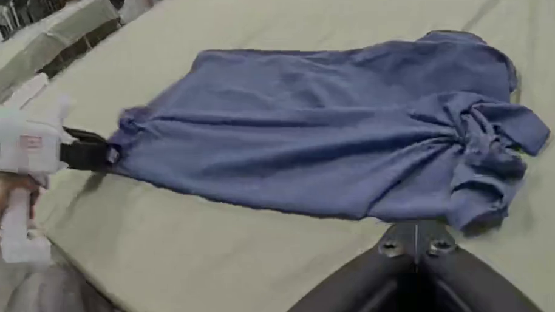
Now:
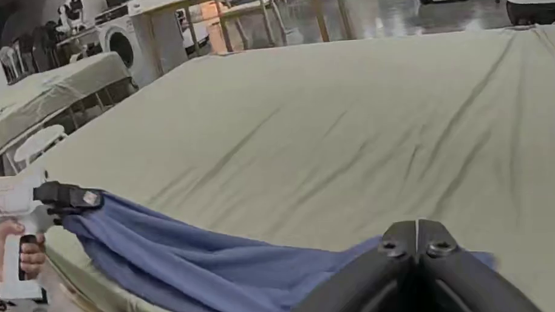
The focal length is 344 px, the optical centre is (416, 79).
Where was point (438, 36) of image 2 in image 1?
out of view
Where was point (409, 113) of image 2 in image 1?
[402, 37]
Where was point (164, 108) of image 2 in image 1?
[143, 46]
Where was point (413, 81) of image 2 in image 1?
[409, 3]
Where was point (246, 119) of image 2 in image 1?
[221, 51]
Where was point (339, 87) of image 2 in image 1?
[325, 11]
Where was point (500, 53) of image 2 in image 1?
out of view
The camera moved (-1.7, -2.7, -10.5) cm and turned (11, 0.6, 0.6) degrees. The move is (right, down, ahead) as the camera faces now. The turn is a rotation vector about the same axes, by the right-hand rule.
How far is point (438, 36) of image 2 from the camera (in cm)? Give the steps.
Match in image 1: out of view, so can't triangulate
Estimated depth ≈ 124.0 cm
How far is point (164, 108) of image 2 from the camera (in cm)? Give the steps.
Match in image 1: (143, 46)
Lens distortion: too large to triangulate
Estimated depth ≈ 93.2 cm
